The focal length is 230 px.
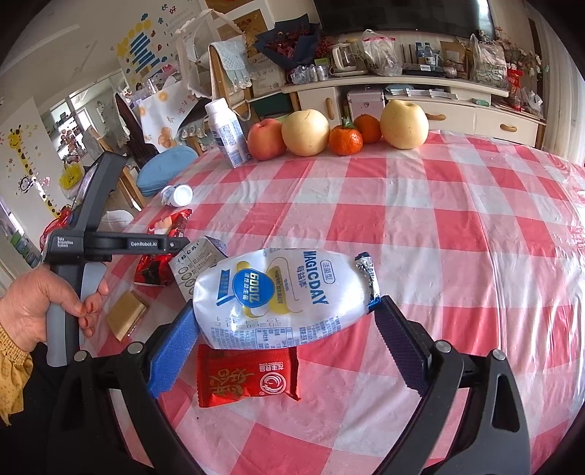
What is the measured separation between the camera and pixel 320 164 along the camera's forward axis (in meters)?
0.325

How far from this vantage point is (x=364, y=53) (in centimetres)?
87.6

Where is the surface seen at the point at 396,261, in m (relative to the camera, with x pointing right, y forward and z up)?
(0.090, 0.175, -0.019)

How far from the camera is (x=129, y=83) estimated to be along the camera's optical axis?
5.495 feet

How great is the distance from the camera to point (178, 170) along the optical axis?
73.2cm

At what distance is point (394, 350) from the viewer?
0.274 feet

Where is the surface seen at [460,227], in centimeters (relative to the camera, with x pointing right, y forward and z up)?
(16.8, 17.5, 1.1)

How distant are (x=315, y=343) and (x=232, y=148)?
355mm

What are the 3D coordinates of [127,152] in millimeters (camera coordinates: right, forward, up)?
(-1322, 1374, 707)

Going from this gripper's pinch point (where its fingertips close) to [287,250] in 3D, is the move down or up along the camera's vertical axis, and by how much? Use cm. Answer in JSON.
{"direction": "up", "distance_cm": 3.0}

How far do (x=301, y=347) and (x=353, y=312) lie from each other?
0.068 meters

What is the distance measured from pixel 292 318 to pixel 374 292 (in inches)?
1.66

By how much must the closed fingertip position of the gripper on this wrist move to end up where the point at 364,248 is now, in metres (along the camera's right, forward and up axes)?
(0.066, 0.066, 0.028)

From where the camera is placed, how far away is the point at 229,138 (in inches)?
14.33

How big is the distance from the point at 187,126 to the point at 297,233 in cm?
148.1

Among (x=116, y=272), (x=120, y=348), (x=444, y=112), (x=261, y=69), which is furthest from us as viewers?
(x=261, y=69)

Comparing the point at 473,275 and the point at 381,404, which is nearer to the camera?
the point at 381,404

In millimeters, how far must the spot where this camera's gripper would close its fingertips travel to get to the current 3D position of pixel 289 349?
37

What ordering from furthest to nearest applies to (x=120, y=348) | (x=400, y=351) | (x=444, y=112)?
1. (x=444, y=112)
2. (x=120, y=348)
3. (x=400, y=351)

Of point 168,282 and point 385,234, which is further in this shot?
point 168,282

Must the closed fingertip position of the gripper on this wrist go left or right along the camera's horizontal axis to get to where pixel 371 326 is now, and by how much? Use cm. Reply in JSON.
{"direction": "right", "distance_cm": 5.7}

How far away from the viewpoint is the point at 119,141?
115.4 centimetres

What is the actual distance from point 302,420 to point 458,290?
0.489 feet

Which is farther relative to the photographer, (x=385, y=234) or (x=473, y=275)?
(x=385, y=234)

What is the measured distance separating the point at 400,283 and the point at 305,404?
11.5 centimetres

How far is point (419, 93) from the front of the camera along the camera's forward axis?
930 millimetres

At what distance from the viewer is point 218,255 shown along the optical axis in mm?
193
